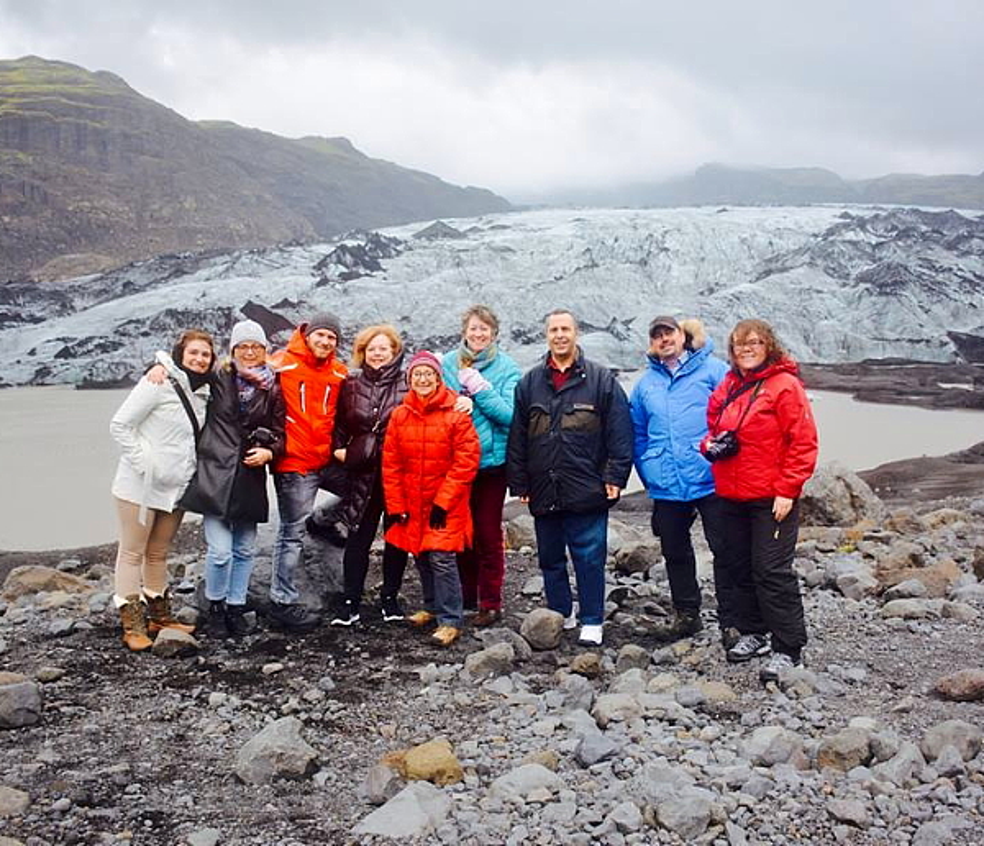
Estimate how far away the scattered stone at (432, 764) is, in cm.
273.0
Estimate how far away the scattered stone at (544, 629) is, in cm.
393.6
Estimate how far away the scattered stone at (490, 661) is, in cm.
365.6
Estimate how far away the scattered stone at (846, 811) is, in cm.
240.2
